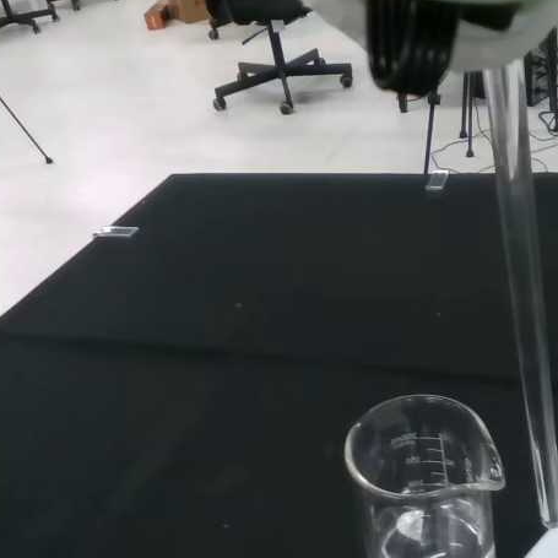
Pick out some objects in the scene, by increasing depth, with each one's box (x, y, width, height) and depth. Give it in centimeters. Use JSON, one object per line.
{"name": "glass beaker", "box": [345, 395, 160, 163], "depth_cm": 39.7}
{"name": "black tripod", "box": [423, 72, 53, 103], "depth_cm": 269.3}
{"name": "black office chair", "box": [208, 17, 23, 23], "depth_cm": 461.9}

